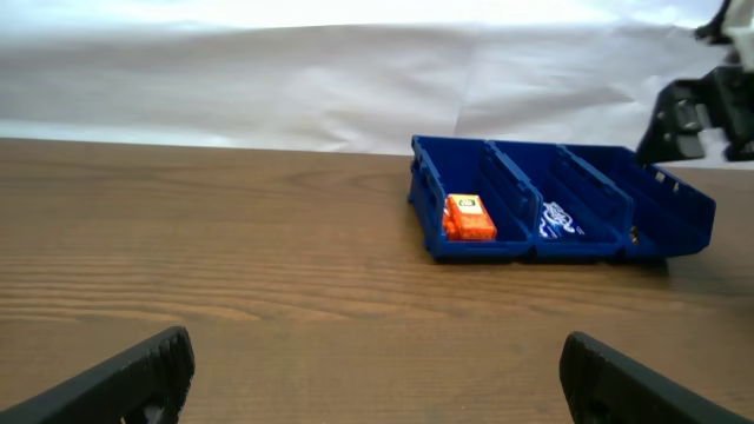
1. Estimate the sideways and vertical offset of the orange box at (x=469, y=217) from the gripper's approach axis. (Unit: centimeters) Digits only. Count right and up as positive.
8.5, -10.5
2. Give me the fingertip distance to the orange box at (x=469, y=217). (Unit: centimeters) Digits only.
31.4
